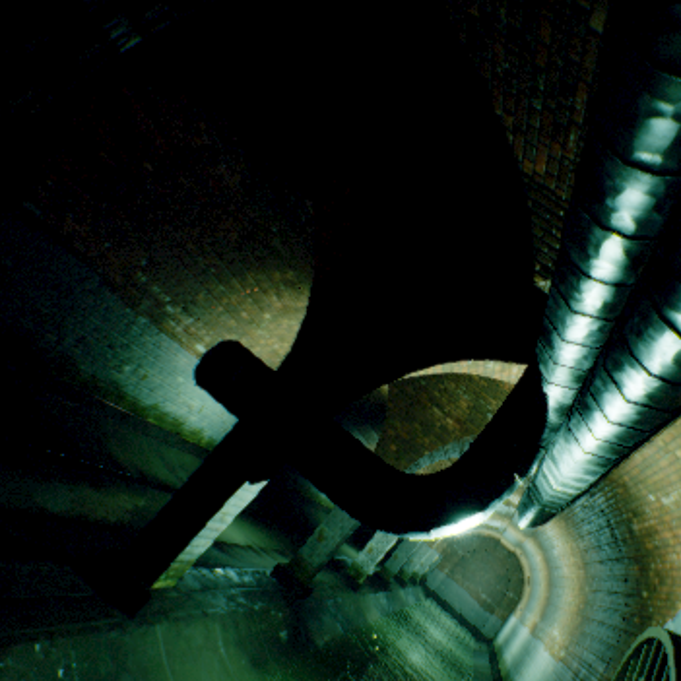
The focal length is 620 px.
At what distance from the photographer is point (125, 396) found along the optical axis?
12518mm

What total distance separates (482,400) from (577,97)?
6498 mm

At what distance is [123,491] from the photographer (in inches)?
419

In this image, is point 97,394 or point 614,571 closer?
point 614,571

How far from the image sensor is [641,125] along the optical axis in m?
2.23

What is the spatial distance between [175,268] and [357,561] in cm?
814

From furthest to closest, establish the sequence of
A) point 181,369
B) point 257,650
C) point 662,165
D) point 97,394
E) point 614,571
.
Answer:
1. point 181,369
2. point 97,394
3. point 614,571
4. point 257,650
5. point 662,165

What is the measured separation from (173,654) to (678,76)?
5895 mm

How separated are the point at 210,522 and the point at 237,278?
6.94 meters

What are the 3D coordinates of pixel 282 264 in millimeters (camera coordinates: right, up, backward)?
(-973, 1324, -11604)

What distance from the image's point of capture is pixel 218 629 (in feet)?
22.3

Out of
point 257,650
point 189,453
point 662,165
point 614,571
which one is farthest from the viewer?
point 189,453

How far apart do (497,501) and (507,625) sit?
85.5 ft

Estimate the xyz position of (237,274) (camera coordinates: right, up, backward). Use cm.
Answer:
(-180, 117, -1196)

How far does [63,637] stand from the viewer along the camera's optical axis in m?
4.51

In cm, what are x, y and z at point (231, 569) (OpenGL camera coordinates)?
(-148, -324, -894)

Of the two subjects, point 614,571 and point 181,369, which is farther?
point 181,369

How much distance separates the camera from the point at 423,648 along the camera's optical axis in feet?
58.3

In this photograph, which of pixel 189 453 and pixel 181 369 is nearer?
pixel 181 369

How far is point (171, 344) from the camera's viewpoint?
12.5 meters

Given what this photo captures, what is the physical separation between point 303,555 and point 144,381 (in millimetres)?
4743

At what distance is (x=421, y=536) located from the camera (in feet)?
19.1

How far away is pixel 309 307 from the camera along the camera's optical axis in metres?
6.07
